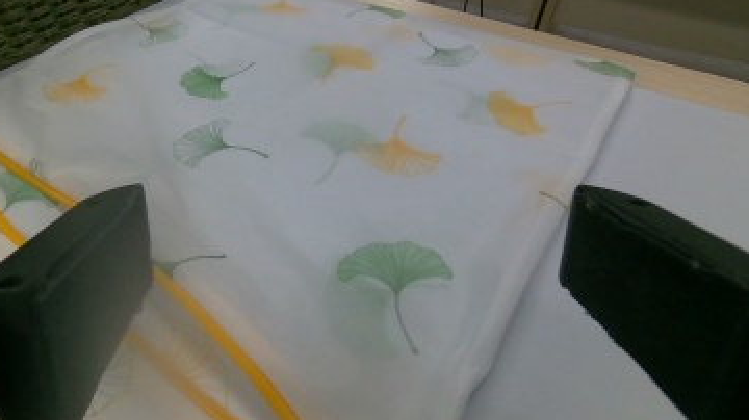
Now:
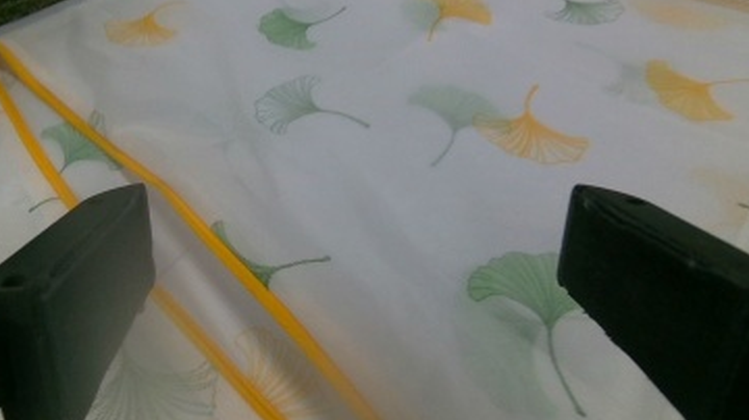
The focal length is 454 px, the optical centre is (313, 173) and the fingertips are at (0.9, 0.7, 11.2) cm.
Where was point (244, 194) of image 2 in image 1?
[159, 214]
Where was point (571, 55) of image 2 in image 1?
[434, 90]
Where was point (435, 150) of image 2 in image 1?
[321, 171]
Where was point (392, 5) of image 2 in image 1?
[293, 58]
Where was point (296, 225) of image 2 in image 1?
[199, 233]
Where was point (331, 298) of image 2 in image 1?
[225, 284]
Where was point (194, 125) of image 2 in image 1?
[120, 165]
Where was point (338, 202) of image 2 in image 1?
[236, 215]
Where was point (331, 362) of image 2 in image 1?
[226, 333]
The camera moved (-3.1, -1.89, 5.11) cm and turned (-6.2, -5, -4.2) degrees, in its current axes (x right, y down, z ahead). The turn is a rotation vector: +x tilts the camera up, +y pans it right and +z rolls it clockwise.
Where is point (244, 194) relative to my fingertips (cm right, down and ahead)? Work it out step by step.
Match in image 1: (159, 214)
Lens distortion: small
Corrected for the turn = (159, 214) rotated by (6.2, 5, 4.2) degrees = (202, 155)
Parallax in x = 202 − 244 = -42 px
Pixels from centre = 202 − 313 = -111 px
Depth = (focal length × move right − pixels from centre × move ahead) ÷ parallax = (454 × (-3.1) − (-111) × 5.11) ÷ (-42) = (-1407.4 − (-567.21)) ÷ (-42) = -840.19 ÷ (-42) = 20.0 cm
Right of the camera = (x − centre x) × depth ÷ focal length = (244 − 313) × 20.0 ÷ 454 = -3.0 cm
Down from the camera = (y − centre y) × depth ÷ focal length = (194 − 173) × 20.0 ÷ 454 = 0.9 cm
Offset = (right, down, depth) − fingertips = (-3.0, 0.9, 20.0) − (0.9, 0.7, 11.2) = (-3.9, 0.2, 8.8) cm
Between the fingers? no
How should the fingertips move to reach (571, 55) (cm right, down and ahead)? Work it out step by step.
Match in image 1: (434, 90)
Lens distortion: small
Corrected for the turn = (434, 90) rotated by (6.2, 5, 4.2) degrees = (489, 46)
Parallax in x = 489 − 571 = -82 px
Pixels from centre = 489 − 313 = 176 px
Depth = (focal length × move right − pixels from centre × move ahead) ÷ parallax = (454 × (-3.1) − 176 × 5.11) ÷ (-82) = (-1407.4 − 899.36) ÷ (-82) = -2306.76 ÷ (-82) = 28.1 cm
Right of the camera ≈ 16.1 cm
Down from the camera ≈ -7.4 cm
Offset = (right, down, depth) − fingertips = (16.1, -7.4, 28.1) − (0.9, 0.7, 11.2) = (15.2, -8.1, 16.9) cm
Between the fingers? no
